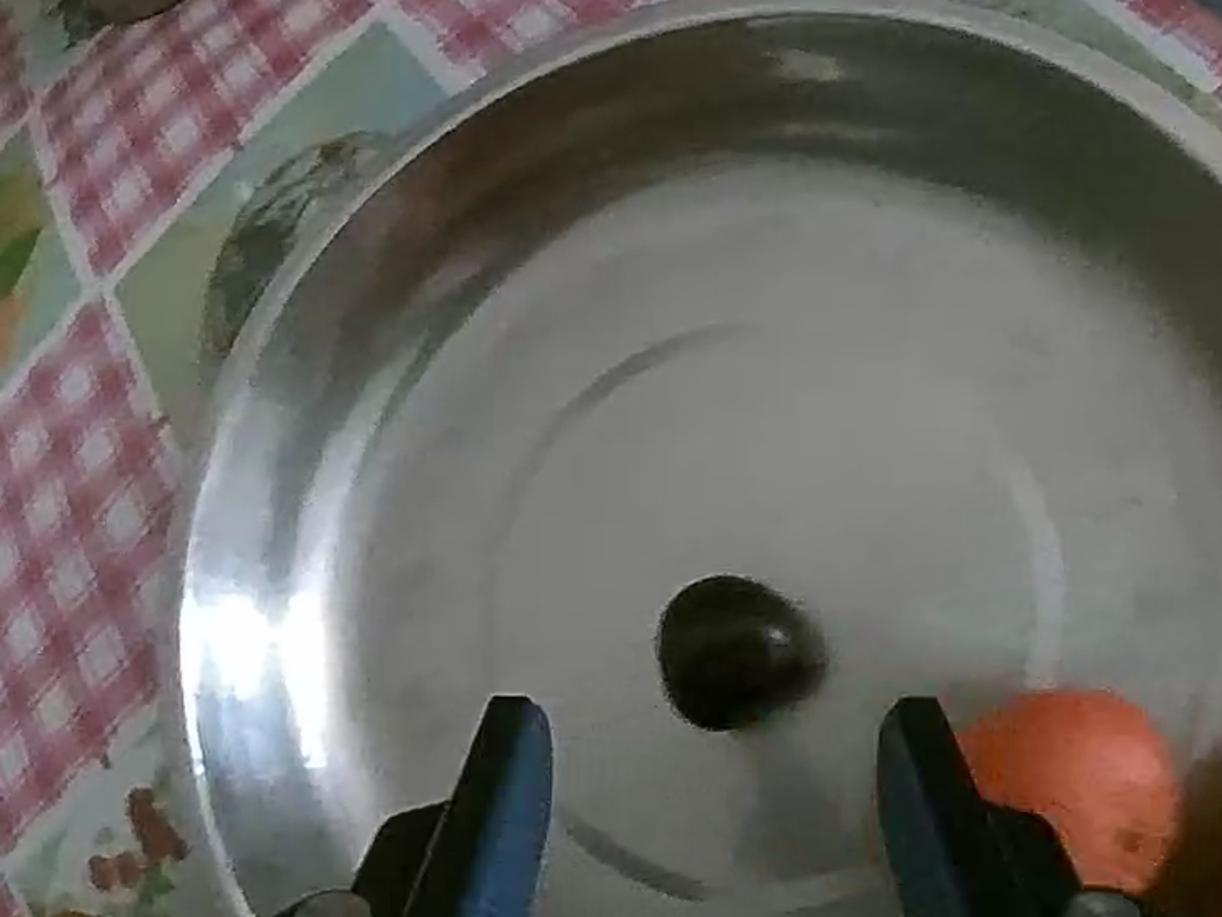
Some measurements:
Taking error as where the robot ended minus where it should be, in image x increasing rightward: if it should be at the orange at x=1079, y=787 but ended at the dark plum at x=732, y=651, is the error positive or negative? negative
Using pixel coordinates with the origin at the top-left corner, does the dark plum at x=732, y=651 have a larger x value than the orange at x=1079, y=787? no
